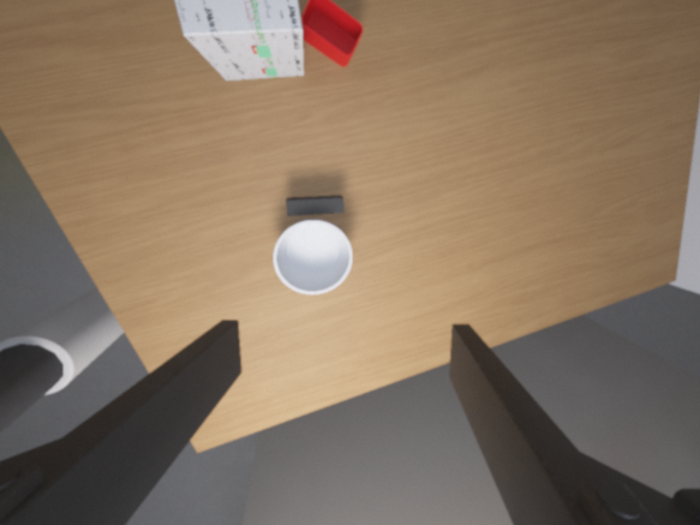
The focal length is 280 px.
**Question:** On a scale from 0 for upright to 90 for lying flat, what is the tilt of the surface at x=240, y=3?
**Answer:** About 90°

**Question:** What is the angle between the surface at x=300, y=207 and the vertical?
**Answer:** About 90°

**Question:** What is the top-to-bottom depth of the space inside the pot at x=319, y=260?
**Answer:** About 4.1 centimetres

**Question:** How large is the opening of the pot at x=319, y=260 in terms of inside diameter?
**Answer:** About 9.5 centimetres

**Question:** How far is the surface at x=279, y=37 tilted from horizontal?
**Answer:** About 90°

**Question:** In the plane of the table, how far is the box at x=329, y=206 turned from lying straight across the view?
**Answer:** About 2°

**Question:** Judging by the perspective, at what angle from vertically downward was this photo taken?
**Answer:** About 21°

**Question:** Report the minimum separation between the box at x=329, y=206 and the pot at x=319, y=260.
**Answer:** About 0.6 centimetres

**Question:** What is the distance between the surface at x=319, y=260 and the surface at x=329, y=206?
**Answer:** About 8.8 centimetres

